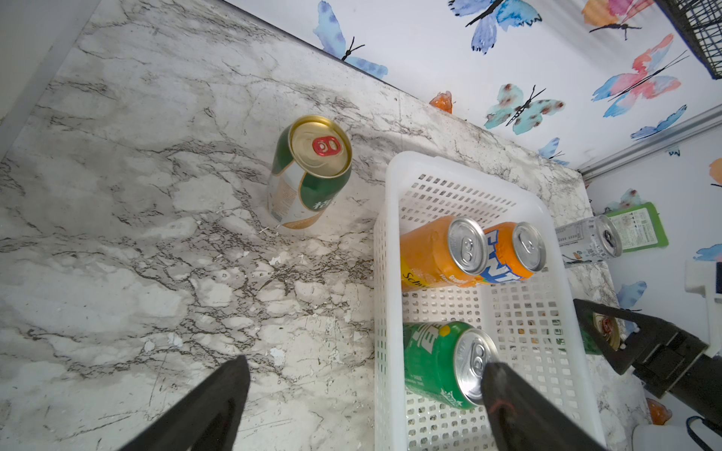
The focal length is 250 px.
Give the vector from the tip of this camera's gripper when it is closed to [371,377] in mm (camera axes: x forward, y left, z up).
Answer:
(189, -8, -105)

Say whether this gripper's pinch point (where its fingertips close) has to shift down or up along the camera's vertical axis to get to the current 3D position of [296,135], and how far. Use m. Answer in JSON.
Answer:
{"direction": "up", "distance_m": 0.120}

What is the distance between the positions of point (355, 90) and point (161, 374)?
1.305ft

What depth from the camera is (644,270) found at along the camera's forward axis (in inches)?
23.37

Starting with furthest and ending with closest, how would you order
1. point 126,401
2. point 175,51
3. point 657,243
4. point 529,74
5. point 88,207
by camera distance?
point 657,243 → point 529,74 → point 175,51 → point 88,207 → point 126,401

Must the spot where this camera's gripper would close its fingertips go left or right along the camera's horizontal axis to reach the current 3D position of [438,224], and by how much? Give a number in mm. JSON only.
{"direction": "right", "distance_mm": 70}

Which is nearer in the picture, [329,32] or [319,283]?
[319,283]

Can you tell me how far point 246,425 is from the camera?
0.732ft

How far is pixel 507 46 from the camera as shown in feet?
1.31

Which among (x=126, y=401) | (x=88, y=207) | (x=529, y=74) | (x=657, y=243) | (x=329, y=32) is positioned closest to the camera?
(x=126, y=401)

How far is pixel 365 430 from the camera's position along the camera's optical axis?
266 mm

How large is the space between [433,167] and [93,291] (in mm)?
320

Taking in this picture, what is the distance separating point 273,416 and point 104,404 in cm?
12.5

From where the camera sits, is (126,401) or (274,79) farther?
(274,79)

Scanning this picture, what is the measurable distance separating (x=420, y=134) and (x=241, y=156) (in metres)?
0.29

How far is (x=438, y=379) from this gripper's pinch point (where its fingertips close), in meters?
0.14

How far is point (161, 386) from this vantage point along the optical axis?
0.21m

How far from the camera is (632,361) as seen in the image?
0.25m

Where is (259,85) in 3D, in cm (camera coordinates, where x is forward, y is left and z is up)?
(32.1, 13.3, 17.1)

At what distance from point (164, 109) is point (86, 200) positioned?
109 millimetres

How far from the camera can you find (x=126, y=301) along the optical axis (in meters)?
0.21

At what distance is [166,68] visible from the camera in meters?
0.28

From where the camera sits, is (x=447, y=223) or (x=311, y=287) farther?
(x=311, y=287)

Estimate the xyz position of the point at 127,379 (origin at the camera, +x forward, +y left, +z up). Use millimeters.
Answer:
(198, 186, -110)

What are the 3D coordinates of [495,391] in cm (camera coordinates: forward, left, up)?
(8.4, -4.3, -5.0)

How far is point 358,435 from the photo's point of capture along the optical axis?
26.2 cm
